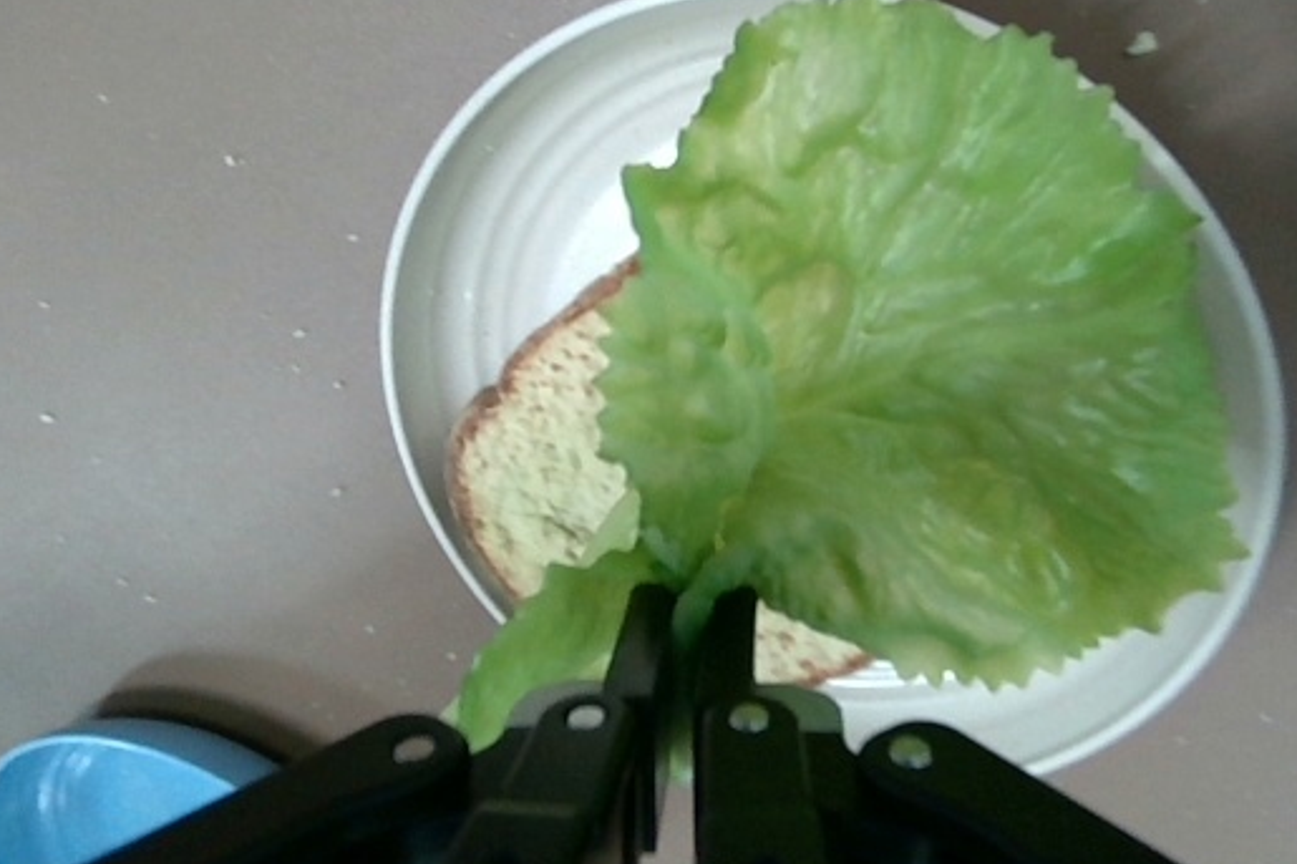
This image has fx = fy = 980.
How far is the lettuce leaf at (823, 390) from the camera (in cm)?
16.1
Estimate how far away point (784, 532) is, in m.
0.156
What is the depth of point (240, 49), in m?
0.248
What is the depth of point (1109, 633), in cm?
15.4
